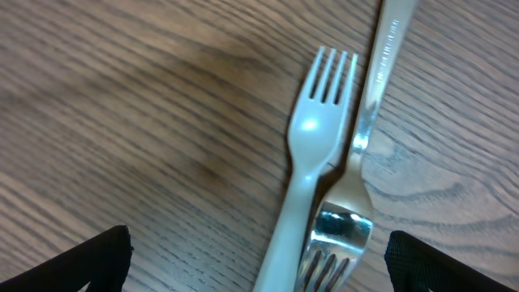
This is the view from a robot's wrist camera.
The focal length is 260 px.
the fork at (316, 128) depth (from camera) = 0.132 meters.
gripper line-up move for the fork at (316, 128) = Right: 0.029 meters / up: 0.022 meters.
